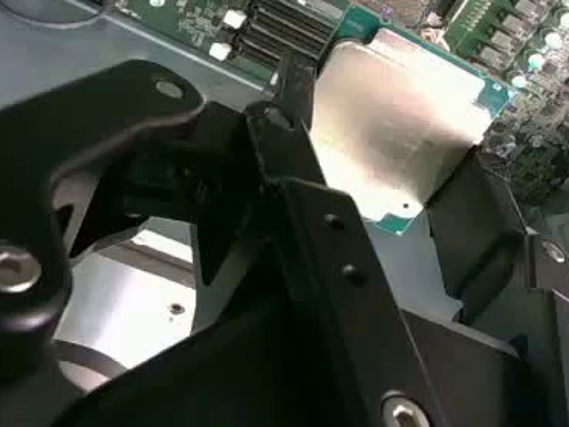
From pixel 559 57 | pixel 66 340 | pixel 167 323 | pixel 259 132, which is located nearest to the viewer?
pixel 259 132

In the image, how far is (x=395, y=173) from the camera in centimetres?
15.2

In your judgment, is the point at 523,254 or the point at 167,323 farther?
the point at 167,323

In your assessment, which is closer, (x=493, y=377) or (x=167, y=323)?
(x=493, y=377)

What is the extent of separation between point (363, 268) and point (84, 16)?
277mm

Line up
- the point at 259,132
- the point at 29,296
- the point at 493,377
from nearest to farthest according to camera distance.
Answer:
the point at 29,296 < the point at 493,377 < the point at 259,132

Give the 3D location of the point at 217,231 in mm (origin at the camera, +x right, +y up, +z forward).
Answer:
(-12, -3, 109)

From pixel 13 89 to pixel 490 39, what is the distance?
22.8 centimetres

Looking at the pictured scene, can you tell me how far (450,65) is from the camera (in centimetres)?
13.8

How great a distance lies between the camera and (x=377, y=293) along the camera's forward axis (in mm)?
79

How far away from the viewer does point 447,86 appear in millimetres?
139

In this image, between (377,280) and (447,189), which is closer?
(377,280)

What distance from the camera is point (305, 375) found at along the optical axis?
0.246ft

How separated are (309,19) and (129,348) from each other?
24.5 cm

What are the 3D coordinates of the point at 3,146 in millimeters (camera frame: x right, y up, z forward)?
(-36, 9, 80)

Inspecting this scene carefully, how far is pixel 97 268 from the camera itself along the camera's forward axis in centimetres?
43.1

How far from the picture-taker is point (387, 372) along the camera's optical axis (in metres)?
0.069

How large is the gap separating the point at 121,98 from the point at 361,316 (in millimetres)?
52

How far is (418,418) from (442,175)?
3.73 inches

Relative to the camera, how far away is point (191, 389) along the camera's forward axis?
0.069m

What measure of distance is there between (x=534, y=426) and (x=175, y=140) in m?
0.070

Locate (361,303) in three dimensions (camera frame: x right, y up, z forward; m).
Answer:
(0.010, -0.011, 0.076)

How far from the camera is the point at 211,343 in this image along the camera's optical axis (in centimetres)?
7.5
